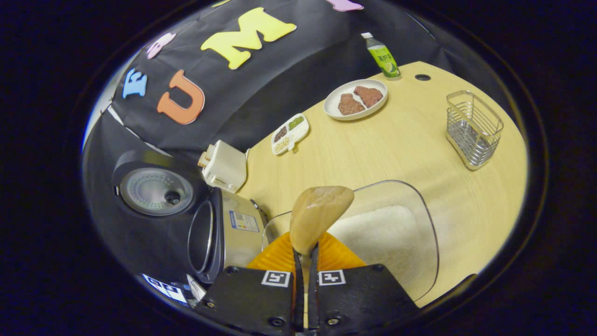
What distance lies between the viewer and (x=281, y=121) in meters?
0.69

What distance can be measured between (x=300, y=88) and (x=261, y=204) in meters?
0.56

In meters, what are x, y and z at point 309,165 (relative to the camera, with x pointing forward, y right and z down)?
(0.392, 0.023, -0.017)

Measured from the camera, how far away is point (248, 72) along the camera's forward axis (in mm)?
485

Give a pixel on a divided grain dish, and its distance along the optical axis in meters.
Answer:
[290,132], 0.517 meters

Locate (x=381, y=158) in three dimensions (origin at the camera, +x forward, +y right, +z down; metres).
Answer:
(0.267, 0.161, -0.029)

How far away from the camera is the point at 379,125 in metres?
0.30

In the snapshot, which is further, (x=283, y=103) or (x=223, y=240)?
(x=283, y=103)

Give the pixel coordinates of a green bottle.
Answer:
(382, 56)

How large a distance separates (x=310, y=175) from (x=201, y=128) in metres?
0.69

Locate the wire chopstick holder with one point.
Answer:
[473,129]

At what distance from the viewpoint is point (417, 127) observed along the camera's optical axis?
0.23 m

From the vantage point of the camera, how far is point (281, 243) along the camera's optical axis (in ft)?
0.36

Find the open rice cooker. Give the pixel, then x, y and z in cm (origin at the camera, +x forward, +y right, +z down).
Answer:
[229,234], at (19.3, -11.1, 11.0)

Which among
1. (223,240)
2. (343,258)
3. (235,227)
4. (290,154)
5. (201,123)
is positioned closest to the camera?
(343,258)

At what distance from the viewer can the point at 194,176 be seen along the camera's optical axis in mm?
256

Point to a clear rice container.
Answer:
(387, 238)

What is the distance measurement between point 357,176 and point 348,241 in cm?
14.4

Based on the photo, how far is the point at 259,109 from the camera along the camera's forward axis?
633 millimetres

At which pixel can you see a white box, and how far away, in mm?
(225, 166), 491 mm

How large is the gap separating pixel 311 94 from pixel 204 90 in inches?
20.58

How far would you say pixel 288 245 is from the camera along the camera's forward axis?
0.358ft

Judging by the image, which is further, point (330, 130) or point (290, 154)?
point (290, 154)
